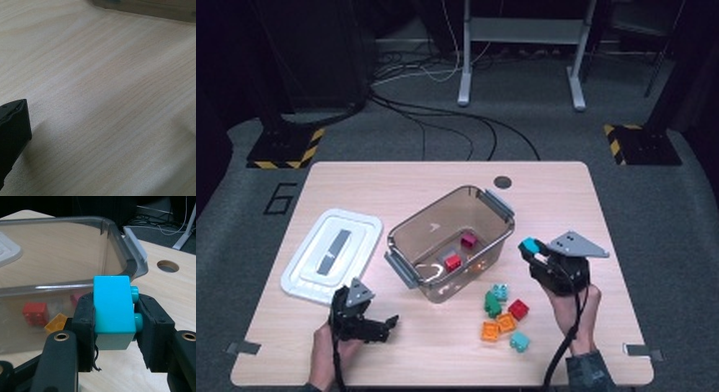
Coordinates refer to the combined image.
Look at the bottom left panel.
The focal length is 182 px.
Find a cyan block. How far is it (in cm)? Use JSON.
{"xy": [113, 312], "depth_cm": 9.0}
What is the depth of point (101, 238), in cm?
28.6
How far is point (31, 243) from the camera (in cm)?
28.8
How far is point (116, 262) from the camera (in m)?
0.232
